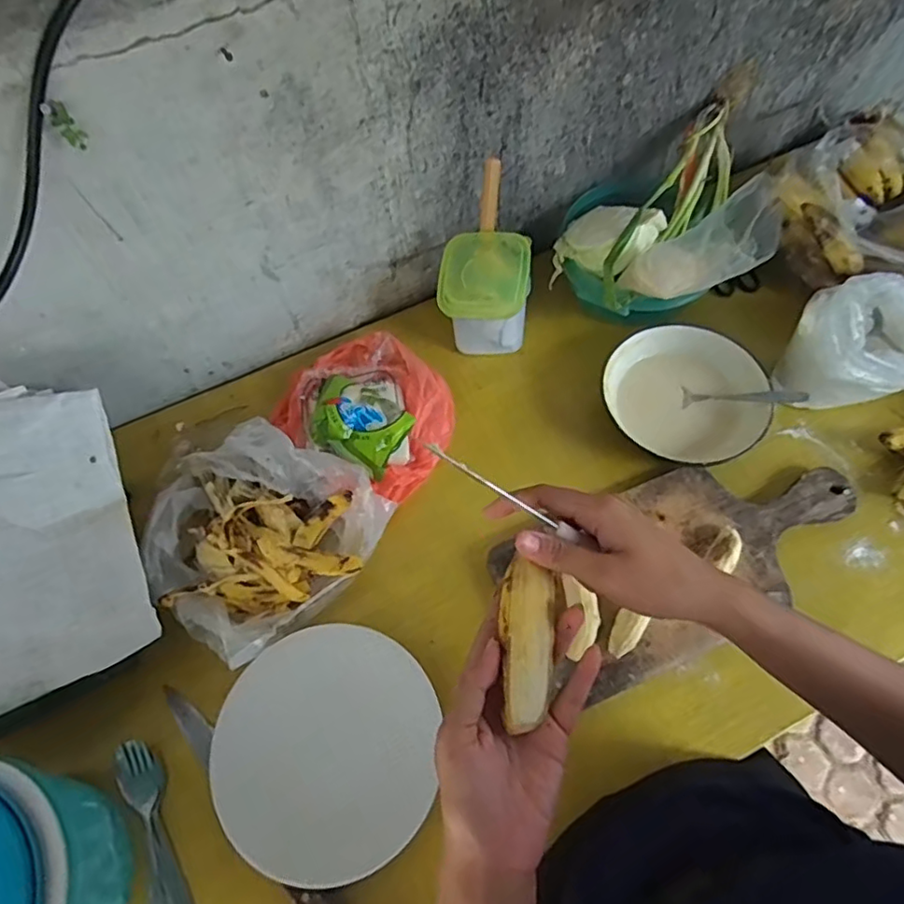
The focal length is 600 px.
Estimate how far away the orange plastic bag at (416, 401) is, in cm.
66.3
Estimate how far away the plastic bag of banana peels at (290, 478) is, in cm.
58.7
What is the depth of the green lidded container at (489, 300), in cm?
68.2
